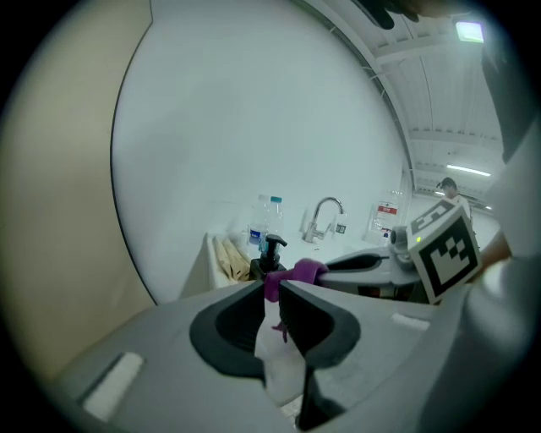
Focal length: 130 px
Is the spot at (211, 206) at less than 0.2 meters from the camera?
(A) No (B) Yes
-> (A)
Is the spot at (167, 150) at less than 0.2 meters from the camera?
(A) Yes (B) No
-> (B)
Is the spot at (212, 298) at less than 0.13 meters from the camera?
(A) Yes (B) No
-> (A)
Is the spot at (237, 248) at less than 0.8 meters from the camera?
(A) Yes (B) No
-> (A)
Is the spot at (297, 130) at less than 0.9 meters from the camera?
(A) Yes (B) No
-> (A)
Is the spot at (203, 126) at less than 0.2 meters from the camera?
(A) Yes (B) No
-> (B)
